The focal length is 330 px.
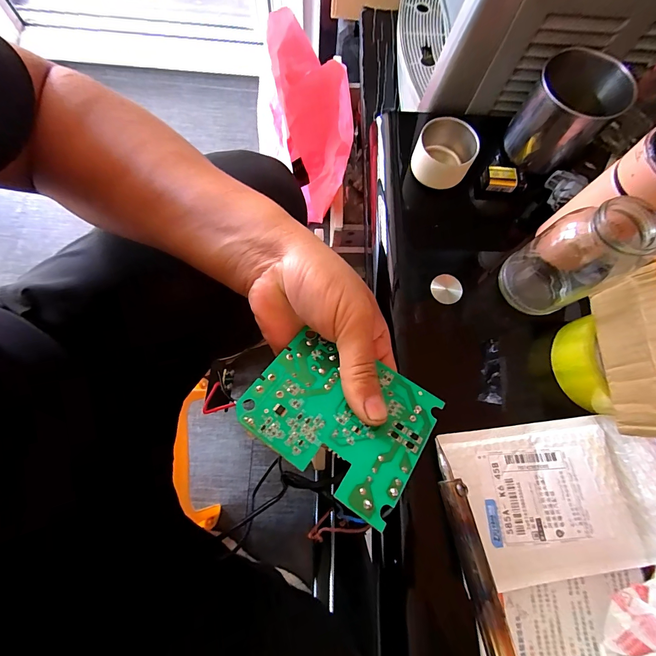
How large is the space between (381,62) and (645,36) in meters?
0.363

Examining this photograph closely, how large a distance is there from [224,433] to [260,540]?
0.214m

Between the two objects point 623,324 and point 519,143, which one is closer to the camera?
point 623,324

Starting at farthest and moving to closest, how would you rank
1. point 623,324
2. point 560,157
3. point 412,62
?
point 412,62, point 560,157, point 623,324

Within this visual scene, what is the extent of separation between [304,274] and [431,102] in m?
0.379

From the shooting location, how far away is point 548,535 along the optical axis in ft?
0.927

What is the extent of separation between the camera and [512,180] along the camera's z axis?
0.384 metres

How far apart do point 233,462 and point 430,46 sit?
0.789m

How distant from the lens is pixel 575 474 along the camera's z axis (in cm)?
30.2

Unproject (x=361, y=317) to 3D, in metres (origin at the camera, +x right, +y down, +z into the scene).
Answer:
(0.019, -0.006, 0.189)

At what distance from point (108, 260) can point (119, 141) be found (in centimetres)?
12.9

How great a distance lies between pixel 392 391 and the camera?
204 mm

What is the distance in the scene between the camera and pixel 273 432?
18.4 centimetres

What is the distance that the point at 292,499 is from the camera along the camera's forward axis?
2.155 feet

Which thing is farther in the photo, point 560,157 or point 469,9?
point 560,157

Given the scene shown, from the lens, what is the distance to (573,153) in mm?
382

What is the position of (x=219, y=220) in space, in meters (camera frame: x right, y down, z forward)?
(-0.072, -0.071, 0.219)

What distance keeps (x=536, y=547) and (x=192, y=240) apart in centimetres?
36.7

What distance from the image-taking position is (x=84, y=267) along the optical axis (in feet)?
1.030

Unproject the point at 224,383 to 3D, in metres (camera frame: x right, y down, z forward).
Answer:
(-0.080, 0.043, 0.255)

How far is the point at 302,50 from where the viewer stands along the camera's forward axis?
482 mm

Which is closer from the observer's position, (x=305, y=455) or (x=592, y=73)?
(x=305, y=455)

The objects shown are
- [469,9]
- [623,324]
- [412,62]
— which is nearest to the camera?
[623,324]
